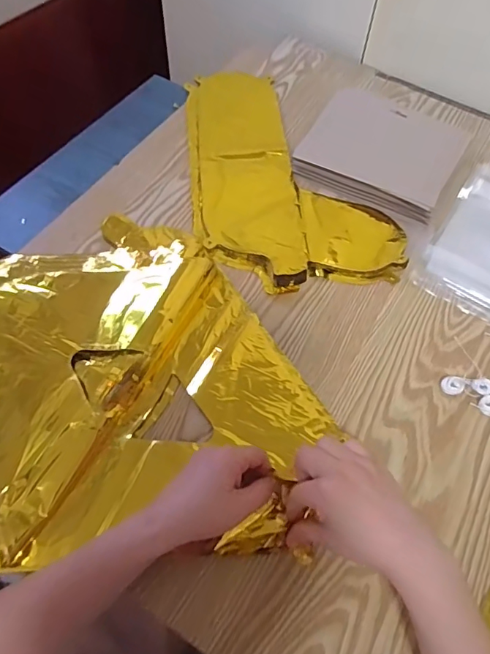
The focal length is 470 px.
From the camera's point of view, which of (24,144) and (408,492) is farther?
(24,144)

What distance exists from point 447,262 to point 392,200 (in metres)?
0.115

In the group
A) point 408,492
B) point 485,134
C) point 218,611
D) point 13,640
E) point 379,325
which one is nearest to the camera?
point 13,640

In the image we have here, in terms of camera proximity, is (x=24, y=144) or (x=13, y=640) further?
(x=24, y=144)

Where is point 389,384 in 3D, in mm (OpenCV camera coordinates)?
(152, 61, 501)

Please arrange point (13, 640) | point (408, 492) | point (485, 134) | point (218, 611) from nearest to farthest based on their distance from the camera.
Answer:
point (13, 640), point (218, 611), point (408, 492), point (485, 134)

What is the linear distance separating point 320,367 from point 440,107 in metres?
0.513

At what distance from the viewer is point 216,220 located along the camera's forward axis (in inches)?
23.60

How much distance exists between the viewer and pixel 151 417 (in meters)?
0.469

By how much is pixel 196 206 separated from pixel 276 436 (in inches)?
12.52

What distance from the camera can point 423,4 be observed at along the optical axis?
27.22 inches

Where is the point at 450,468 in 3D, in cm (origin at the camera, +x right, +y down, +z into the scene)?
(19.8, 13.7, 45.9)

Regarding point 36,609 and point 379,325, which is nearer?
point 36,609

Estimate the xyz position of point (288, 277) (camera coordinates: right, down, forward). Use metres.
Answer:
(0.050, -0.057, 0.549)

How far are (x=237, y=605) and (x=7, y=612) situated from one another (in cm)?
17.3

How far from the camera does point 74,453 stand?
43.3cm

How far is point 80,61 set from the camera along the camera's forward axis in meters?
1.082

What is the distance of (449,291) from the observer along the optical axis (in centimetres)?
56.4

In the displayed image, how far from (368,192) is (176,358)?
0.358 metres

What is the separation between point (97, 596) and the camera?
34.8 cm

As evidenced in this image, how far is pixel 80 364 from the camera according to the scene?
48.3 centimetres

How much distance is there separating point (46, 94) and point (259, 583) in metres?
1.113

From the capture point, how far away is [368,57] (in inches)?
31.07
